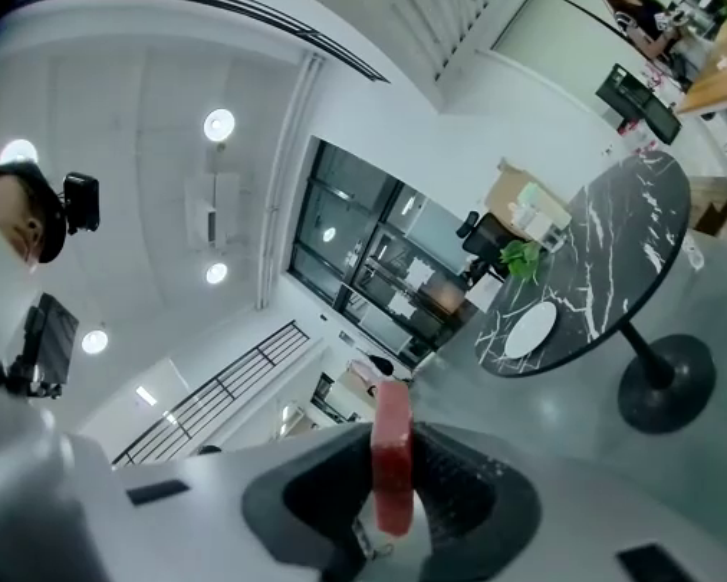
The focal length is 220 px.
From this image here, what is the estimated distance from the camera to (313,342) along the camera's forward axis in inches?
222.41

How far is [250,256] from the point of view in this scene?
5.44 metres

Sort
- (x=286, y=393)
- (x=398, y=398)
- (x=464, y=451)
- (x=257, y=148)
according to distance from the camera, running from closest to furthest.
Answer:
(x=464, y=451) < (x=398, y=398) < (x=257, y=148) < (x=286, y=393)

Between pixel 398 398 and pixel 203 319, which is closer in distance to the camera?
pixel 398 398

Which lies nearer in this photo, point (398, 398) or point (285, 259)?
point (398, 398)

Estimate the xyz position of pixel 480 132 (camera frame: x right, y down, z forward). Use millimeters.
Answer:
(1539, -2256, 2442)

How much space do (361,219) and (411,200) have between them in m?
1.13

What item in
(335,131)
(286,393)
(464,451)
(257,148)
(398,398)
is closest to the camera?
(464,451)

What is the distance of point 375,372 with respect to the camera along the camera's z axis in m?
4.50

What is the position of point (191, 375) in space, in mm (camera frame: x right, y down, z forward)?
(-3998, 1809, 4139)

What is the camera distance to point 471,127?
8.106 feet

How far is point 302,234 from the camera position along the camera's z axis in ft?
17.85

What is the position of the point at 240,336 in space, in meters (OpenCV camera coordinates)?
(-3.242, 1.134, 5.298)

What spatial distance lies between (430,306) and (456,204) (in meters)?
2.03

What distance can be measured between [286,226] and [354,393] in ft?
14.70

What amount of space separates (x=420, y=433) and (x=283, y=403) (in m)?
6.12

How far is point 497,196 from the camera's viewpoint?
102.83 inches

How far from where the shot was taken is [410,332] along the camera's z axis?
4.56m

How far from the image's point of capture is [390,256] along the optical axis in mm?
4363

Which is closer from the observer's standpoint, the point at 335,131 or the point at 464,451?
the point at 464,451

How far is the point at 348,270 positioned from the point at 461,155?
3160 mm

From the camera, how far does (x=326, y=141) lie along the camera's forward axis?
3794 mm

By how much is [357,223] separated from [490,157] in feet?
9.06
